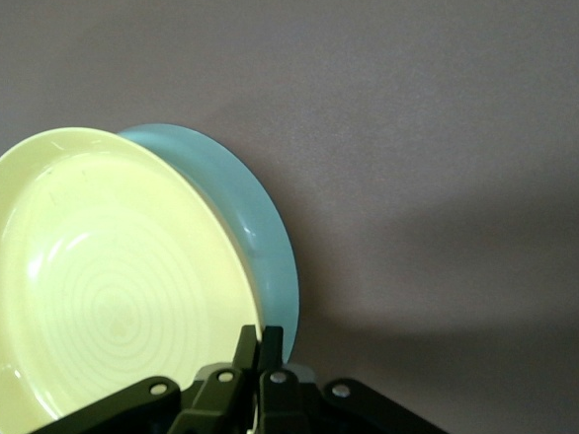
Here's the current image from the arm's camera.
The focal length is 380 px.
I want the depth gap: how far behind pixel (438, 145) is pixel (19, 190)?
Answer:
Close to 5cm.
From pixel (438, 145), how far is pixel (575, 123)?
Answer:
It's about 5cm.
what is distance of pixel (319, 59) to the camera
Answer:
Depth: 18cm.
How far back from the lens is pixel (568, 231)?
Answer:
The camera is 15cm from pixel (568, 231).
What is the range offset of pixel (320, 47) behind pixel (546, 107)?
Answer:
Pixel (320, 47) is farther by 3cm.
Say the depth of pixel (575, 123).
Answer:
That's 14cm.
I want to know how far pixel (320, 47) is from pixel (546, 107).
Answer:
approx 10cm
